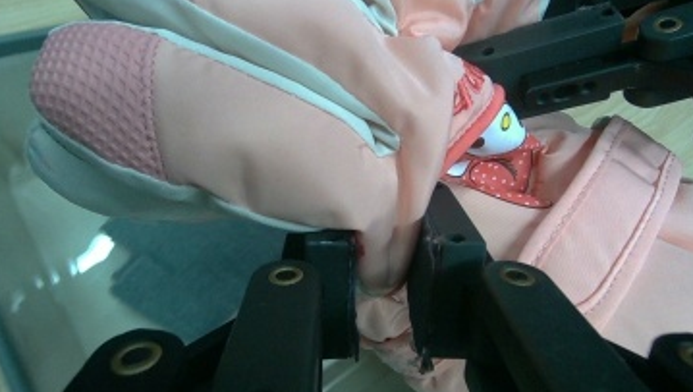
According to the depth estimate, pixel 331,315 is 8.0 centimetres from the camera.
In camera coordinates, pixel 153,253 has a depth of 26.2 centimetres.
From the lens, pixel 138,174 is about 7.2 centimetres away.
